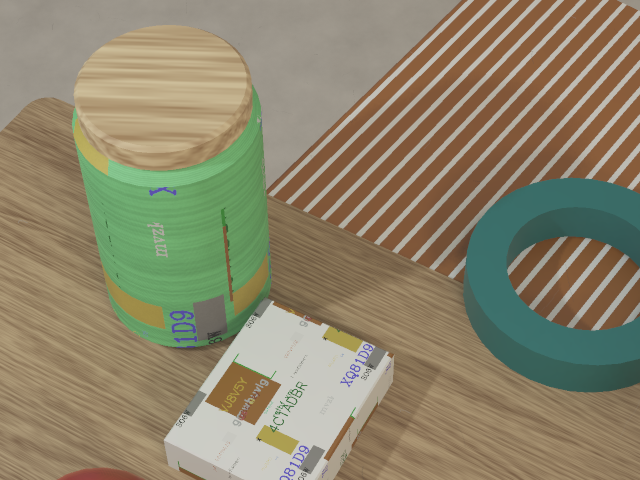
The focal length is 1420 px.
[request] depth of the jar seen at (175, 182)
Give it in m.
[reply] 0.598 m
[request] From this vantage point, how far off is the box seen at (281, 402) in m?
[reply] 0.650 m
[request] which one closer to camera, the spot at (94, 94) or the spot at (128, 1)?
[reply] The spot at (94, 94)
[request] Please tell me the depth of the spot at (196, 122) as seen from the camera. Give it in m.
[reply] 0.593 m
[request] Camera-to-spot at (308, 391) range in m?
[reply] 0.654 m
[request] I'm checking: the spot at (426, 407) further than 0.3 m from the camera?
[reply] Yep
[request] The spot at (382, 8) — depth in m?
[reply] 2.128 m
